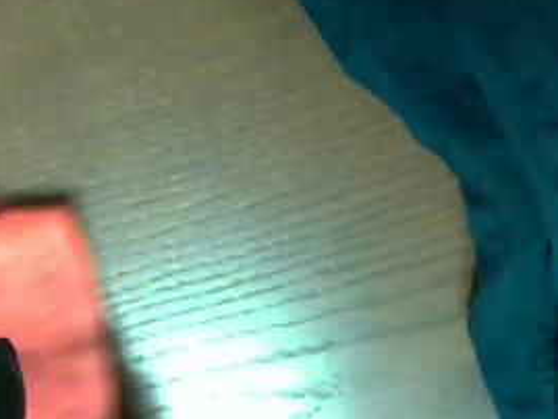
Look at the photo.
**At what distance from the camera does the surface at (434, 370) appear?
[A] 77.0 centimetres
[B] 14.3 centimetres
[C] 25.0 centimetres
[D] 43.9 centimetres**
C

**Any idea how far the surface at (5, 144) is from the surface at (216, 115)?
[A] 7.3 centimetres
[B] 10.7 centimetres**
A

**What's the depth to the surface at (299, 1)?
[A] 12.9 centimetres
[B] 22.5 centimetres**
B

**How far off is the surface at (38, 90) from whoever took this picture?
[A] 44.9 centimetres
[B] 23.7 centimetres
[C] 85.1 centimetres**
B

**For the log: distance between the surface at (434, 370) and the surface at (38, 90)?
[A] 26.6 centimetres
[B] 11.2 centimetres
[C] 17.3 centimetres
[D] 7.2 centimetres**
C

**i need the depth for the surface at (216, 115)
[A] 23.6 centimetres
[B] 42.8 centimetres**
A

